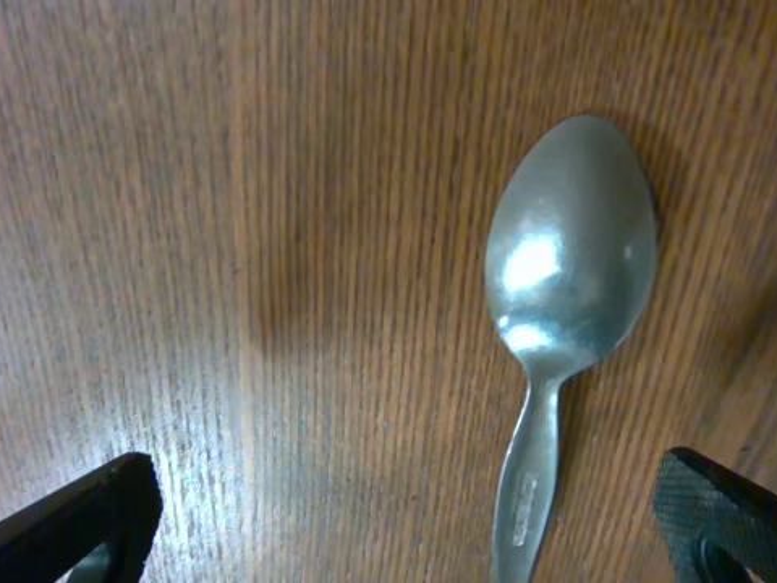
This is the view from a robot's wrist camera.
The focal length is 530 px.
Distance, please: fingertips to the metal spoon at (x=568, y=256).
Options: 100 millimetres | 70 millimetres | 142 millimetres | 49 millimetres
49 millimetres
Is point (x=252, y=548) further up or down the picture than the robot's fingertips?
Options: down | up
down
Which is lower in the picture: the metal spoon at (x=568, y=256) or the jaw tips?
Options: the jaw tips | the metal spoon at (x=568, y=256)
the jaw tips
